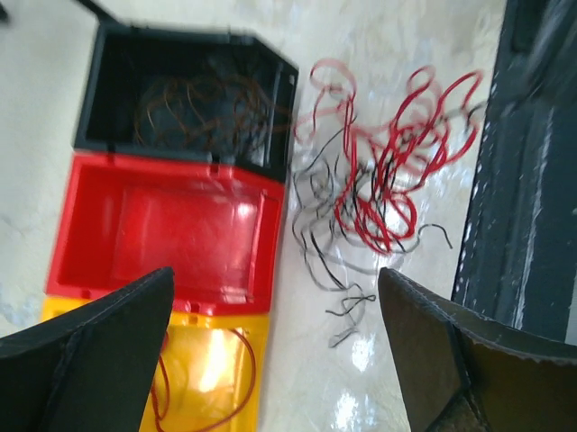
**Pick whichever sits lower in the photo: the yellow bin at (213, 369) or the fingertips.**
The yellow bin at (213, 369)

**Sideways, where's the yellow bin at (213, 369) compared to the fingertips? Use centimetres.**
7.1 cm to the left

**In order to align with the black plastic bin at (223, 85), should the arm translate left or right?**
Left

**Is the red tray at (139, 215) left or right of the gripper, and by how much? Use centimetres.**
15.1 cm to the left

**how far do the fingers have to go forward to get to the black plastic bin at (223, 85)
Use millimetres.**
Approx. 273 mm

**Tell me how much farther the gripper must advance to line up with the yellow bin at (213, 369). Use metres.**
Approx. 0.038 m

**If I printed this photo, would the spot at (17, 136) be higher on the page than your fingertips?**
Yes

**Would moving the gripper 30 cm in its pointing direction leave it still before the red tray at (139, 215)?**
No

